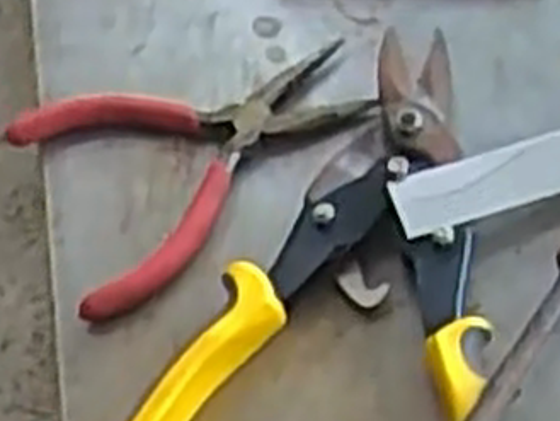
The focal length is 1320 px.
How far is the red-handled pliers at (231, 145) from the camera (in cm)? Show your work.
Edge pixels: (341, 42), (81, 319)
True size across the view: about 15.6 cm
Size in pixels = sqrt((341 - 81)^2 + (319 - 42)^2) = 380 px
Depth = focal length * true size / size in pixels = 1320 * 15.6 / 380 = 54.2 cm
